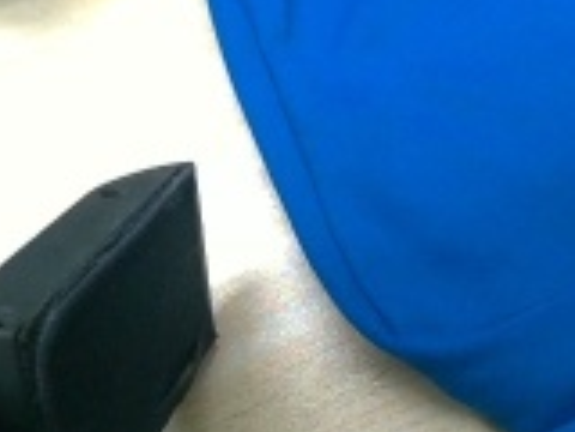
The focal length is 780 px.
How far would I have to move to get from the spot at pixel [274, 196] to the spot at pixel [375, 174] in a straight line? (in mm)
14 millimetres
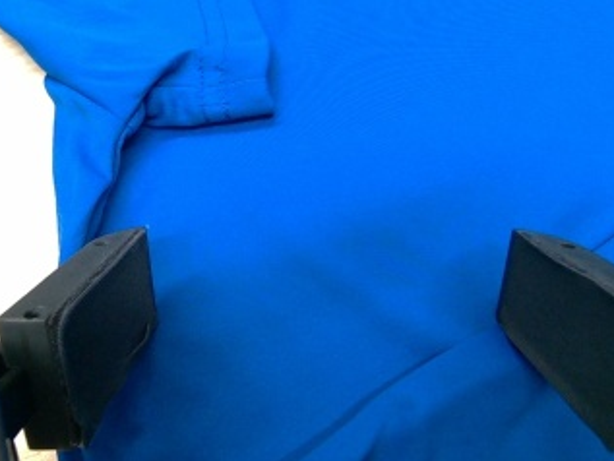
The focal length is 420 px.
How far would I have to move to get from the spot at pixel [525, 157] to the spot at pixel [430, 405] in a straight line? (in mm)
96 millimetres
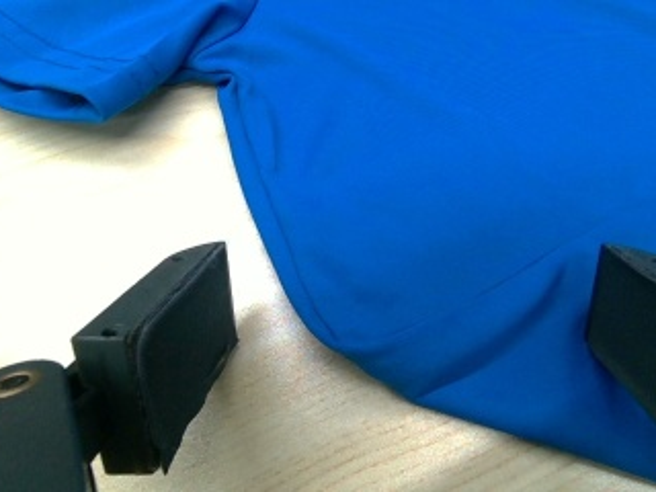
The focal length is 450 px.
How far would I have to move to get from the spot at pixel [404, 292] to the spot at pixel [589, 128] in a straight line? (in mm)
77 millimetres
